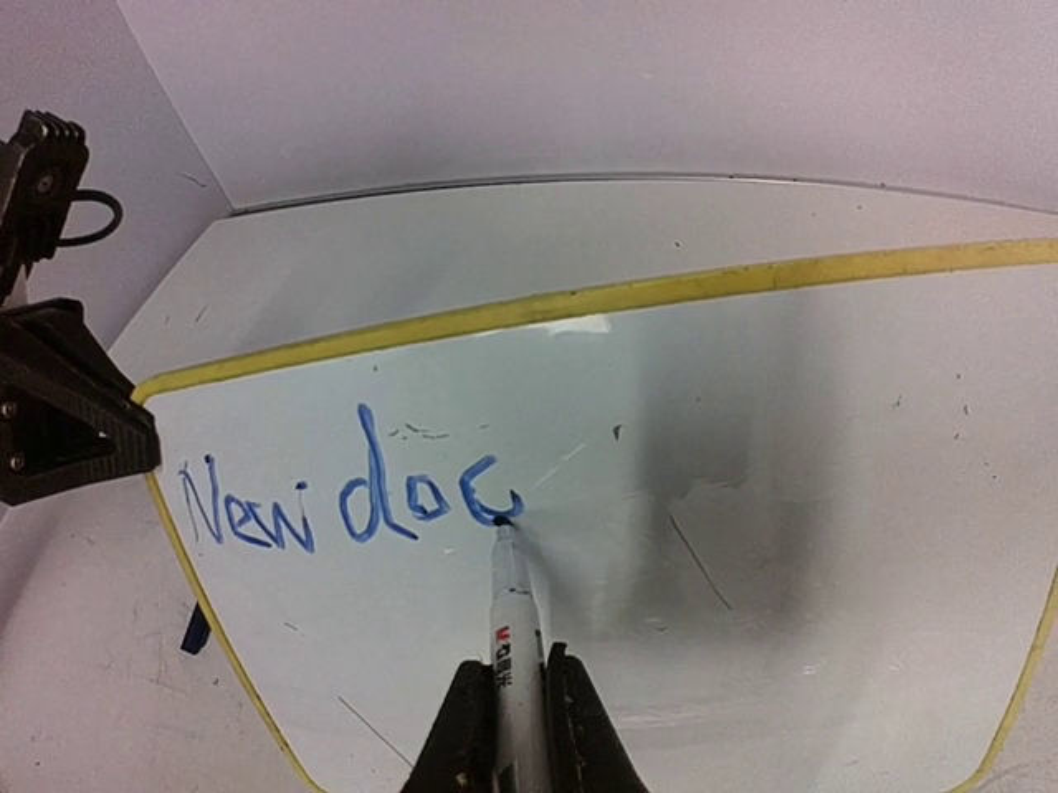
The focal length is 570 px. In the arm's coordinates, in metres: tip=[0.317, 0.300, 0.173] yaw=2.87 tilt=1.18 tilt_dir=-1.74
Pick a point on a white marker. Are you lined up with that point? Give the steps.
White marker: pixel (523, 772)
Spot straight below the gripper: (619, 756)
Error right in the image: about 0.005 m (measured in the arm's xy plane; from this camera angle, the point appears left of the landing spot)
Error up in the image: about -0.018 m
Image right, in the arm's axes = (cos(yaw), sin(yaw)) = (cos(2.87), sin(2.87)) = (-0.963, 0.268)
Image up, in the arm's axes = (-sin(yaw), cos(yaw)) = (-0.268, -0.963)
Move = error right * image right + error up * image up = 0.005 * (-0.963, 0.268) + (-0.018) * (-0.268, -0.963) = (0.000, 0.019) m
Goal = tip + move = (0.317, 0.300) + (0.000, 0.019) = (0.317, 0.319) m
Distance to move = sqrt(0.000^2 + 0.019^2) = 0.019 m
Lined up (within 0.02 m)? 0.019 < 0.02, so yes
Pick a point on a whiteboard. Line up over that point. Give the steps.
Whiteboard: pixel (781, 496)
Spot straight below the gripper: (619, 756)
Error right in the image: about 0.057 m
Error up in the image: about 0.042 m
Image right, in the arm's axes = (cos(yaw), sin(yaw)) = (cos(2.87), sin(2.87)) = (-0.963, 0.268)
Image up, in the arm's axes = (-sin(yaw), cos(yaw)) = (-0.268, -0.963)
Move = error right * image right + error up * image up = 0.057 * (-0.963, 0.268) + 0.042 * (-0.268, -0.963) = (-0.066, -0.025) m
Goal = tip + move = (0.317, 0.300) + (-0.066, -0.025) = (0.251, 0.275) m
Distance to move = sqrt((-0.066)^2 + (-0.025)^2) = 0.071 m
Already lined up (within 0.02 m)? 0.071 >= 0.02, so no
